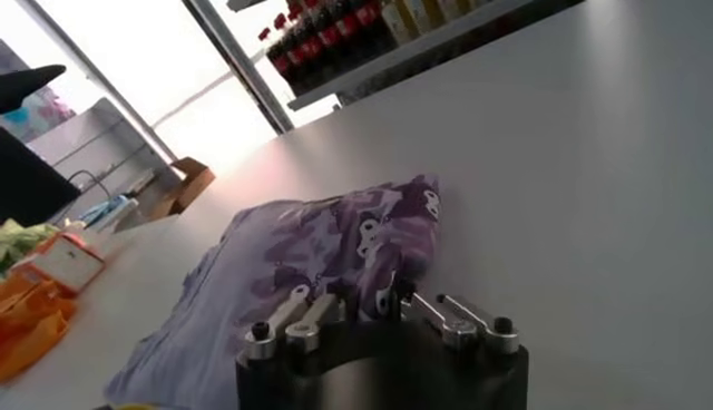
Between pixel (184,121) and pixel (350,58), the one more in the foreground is pixel (350,58).
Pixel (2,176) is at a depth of 123cm.
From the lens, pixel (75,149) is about 268cm away.
